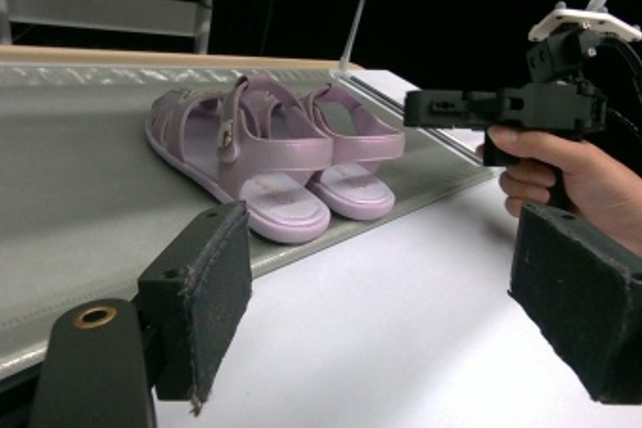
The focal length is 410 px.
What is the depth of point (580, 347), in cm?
7.8
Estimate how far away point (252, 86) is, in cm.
25.6
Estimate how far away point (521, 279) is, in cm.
10.0
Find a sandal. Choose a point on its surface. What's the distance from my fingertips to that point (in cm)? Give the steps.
Where the fingertips would meet: pixel (381, 228), depth ≈ 11.4 cm
Sandal: pixel (245, 144), depth ≈ 22.6 cm
Forward = object depth - fingertip depth = 22.6 - 11.4 = 11.2 cm
Right of the fingertips ≈ -6.5 cm
Down from the fingertips ≈ -3.8 cm
Distance = √(forward² + right² + down²) = √(11.2² + (-6.5)² + (-3.8)²) = 13.5 cm
